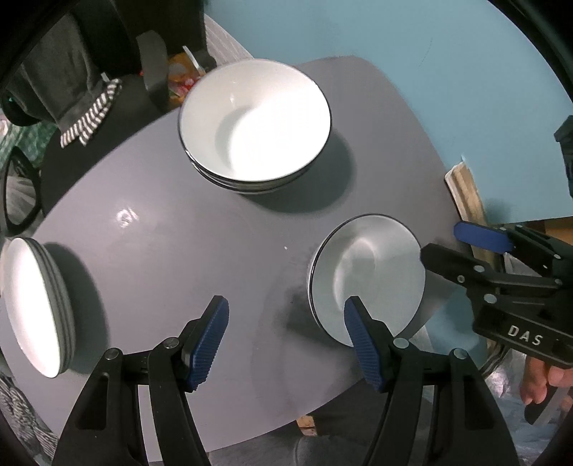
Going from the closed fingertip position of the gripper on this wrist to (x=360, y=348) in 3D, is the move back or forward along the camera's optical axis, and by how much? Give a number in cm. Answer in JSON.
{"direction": "back", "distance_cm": 4.6}

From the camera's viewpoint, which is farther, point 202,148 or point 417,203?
point 417,203

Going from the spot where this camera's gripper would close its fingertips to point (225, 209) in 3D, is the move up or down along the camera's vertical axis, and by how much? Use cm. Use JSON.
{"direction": "up", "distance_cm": 6.6}

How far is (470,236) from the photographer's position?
0.132 meters

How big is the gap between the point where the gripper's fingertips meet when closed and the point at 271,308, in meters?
0.084

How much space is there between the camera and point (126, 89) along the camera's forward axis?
1.212ft

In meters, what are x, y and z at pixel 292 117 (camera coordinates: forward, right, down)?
(0.174, 0.005, -0.111)

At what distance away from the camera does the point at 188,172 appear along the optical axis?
0.647 ft

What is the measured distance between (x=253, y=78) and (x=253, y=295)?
197 mm

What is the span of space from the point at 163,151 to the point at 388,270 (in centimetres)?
26.0

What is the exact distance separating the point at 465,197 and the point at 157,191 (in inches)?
14.76

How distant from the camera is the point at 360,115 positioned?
23.3 centimetres

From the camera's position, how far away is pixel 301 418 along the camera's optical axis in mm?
212

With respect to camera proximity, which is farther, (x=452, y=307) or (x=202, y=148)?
(x=452, y=307)

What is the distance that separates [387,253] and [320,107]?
0.142 metres

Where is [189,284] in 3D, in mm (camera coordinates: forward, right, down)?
(195, -93, 40)

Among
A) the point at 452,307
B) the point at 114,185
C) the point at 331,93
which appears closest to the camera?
the point at 114,185

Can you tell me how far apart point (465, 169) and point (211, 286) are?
34.7 cm

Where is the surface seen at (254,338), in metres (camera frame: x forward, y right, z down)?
(0.204, -0.031, 0.097)

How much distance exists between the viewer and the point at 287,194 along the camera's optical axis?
0.214m

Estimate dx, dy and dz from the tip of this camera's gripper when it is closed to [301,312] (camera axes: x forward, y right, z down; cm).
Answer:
(8.2, 1.6, 3.5)

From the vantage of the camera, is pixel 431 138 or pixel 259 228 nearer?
pixel 259 228

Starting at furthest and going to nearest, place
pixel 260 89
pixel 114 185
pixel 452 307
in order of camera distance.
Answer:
pixel 452 307 > pixel 114 185 > pixel 260 89

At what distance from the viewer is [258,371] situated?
0.204 meters

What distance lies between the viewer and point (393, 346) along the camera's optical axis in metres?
0.070

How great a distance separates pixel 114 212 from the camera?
0.181m

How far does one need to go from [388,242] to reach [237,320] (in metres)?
0.160
